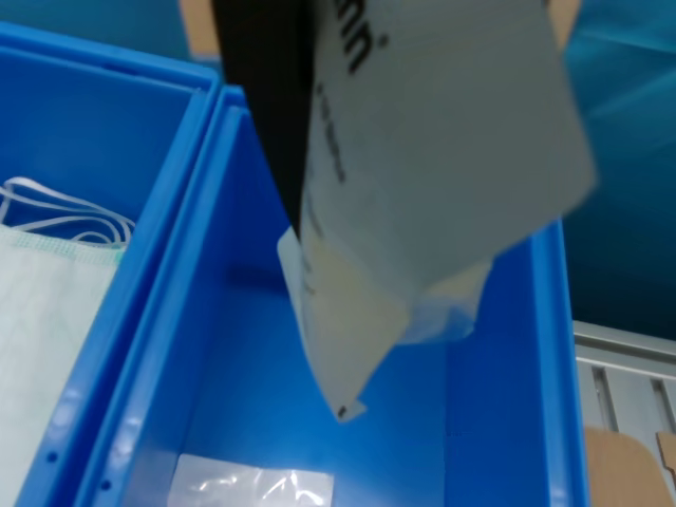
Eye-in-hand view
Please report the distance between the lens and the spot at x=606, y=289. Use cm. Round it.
Maybe 60 centimeters.
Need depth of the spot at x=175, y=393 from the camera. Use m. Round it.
It's roughly 0.26 meters from the lens.
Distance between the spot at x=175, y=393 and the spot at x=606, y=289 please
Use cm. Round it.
I'd say 46 centimeters.
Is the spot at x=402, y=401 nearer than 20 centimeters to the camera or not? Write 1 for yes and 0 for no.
0
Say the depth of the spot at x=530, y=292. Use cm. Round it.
About 26 centimeters.
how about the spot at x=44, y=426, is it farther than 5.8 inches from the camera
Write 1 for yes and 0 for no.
1
